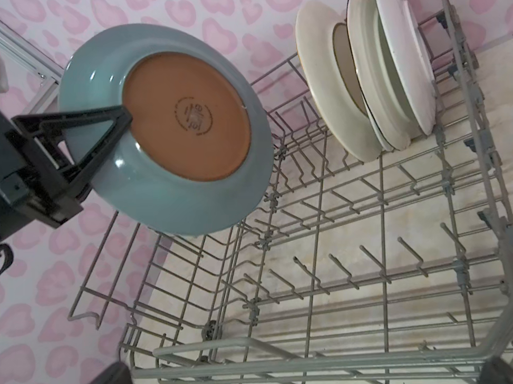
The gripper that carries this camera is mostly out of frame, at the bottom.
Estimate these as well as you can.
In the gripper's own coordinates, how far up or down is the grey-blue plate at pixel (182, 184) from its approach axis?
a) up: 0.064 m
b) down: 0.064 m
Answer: b
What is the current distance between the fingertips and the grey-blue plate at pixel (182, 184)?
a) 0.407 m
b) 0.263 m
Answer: b
